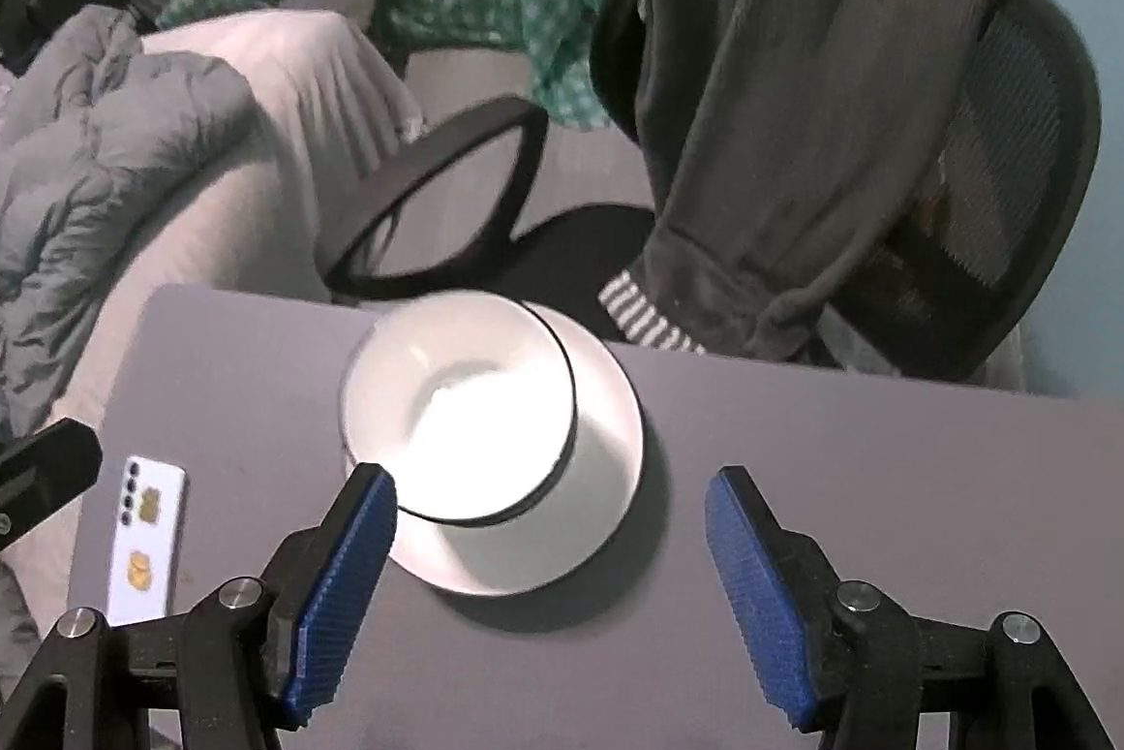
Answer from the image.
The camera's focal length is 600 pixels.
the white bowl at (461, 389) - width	104 millimetres.
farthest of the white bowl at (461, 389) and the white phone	The white phone.
